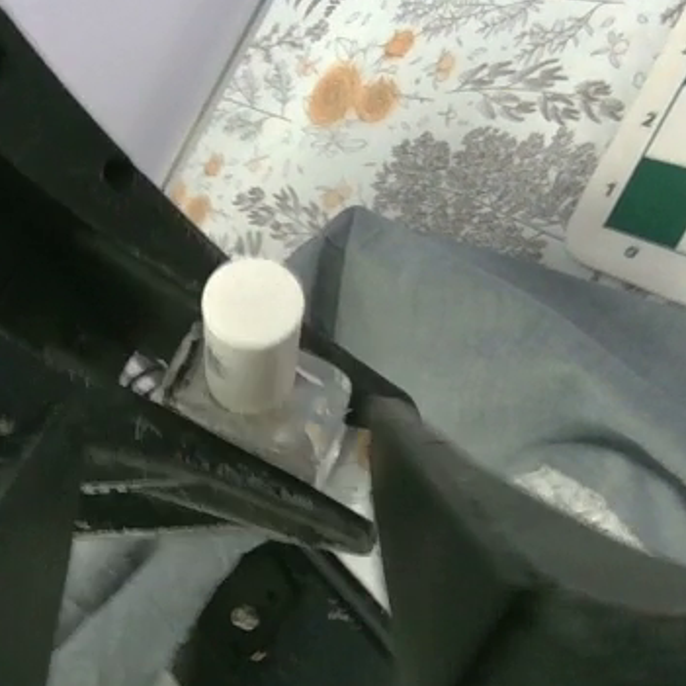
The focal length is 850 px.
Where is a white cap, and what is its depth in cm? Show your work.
Location: (255, 292)
Endpoints: (204, 336), (298, 336)
Span in pixels = 298 - 204 = 94 px
Physical span ≈ 1.4 cm
Distance = focal length × physical span / span in pixels = 850 × 1.4 / 94 = 12.7 cm
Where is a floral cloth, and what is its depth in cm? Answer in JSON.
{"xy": [473, 12], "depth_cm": 49.8}
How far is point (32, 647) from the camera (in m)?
0.12
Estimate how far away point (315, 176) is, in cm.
56.0
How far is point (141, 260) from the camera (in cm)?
16.9
